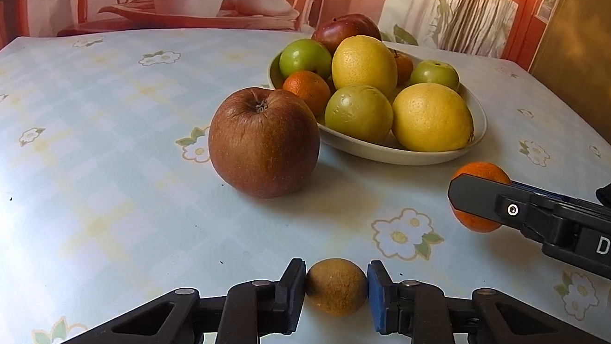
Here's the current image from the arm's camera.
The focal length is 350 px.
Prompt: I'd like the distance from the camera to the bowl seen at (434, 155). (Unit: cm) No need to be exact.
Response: 23

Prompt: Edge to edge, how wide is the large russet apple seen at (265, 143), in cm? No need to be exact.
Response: 6

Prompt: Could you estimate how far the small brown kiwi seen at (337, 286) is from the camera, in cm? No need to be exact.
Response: 14

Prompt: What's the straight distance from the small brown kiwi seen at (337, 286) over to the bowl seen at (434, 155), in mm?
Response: 129

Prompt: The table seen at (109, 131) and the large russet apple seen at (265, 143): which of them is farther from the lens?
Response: table

